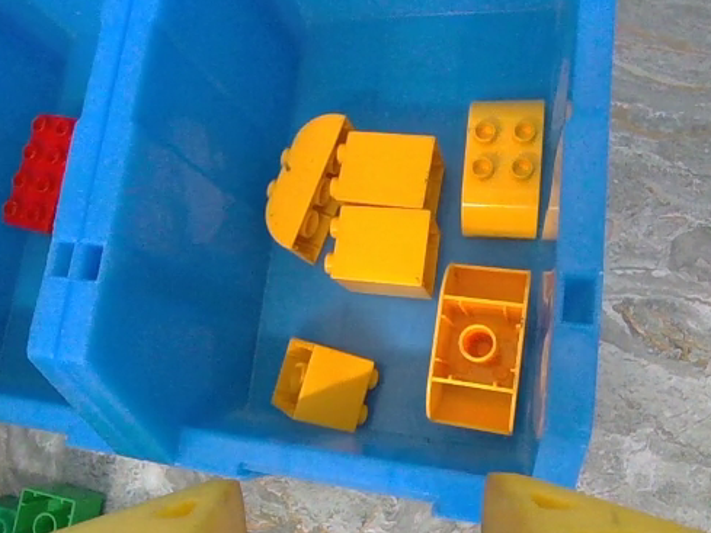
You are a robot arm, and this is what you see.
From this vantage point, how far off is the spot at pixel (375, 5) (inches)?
11.1 in

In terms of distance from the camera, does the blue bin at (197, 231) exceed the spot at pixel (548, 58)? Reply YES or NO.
NO

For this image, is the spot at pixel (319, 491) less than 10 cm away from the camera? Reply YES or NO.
NO

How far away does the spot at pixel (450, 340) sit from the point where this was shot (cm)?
21.5 cm

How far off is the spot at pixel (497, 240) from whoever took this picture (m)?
0.253 m

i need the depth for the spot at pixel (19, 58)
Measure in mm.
315 mm

